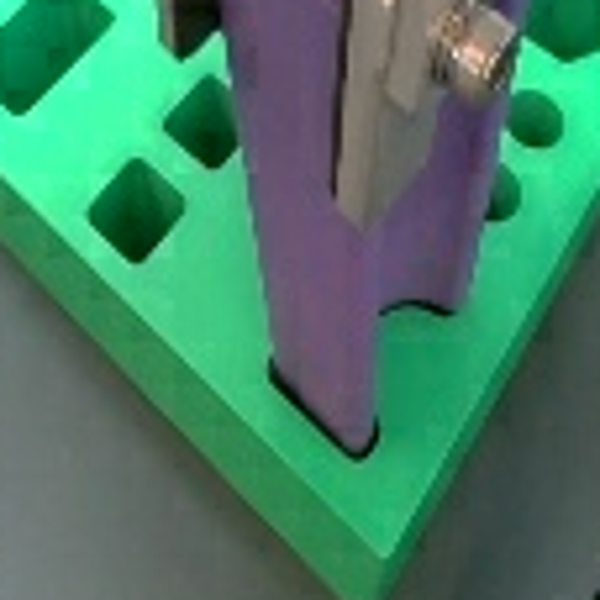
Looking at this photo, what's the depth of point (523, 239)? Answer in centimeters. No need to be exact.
28 centimeters
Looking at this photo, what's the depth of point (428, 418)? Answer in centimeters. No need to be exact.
25 centimeters
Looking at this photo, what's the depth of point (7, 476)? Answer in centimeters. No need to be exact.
29 centimeters
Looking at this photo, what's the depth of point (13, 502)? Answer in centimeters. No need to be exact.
29 centimeters
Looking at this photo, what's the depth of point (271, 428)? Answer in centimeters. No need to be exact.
25 centimeters
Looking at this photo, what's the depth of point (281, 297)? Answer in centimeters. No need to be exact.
21 centimeters
